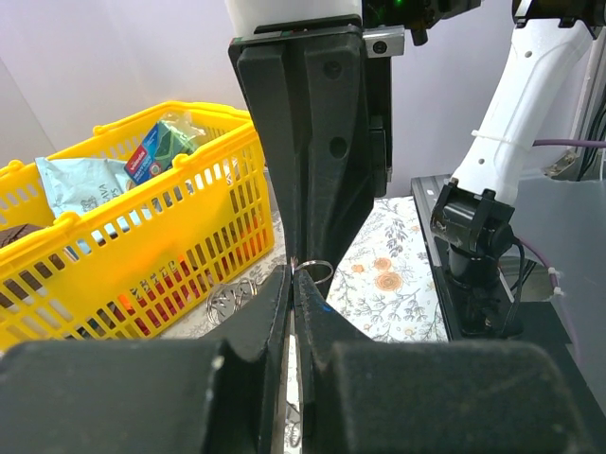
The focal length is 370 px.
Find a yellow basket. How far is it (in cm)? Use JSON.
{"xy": [72, 286], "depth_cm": 43.1}
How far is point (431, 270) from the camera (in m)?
0.554
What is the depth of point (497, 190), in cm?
41.3
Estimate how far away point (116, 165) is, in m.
0.684
